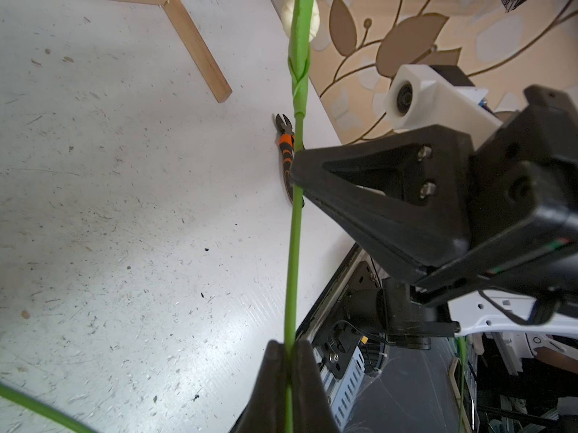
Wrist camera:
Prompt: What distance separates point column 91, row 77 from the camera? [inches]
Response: 9.5

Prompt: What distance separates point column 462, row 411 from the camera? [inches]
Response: 22.4

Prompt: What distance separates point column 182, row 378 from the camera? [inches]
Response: 9.0

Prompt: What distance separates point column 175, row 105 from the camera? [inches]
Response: 11.6

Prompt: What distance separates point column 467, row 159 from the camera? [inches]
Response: 4.3

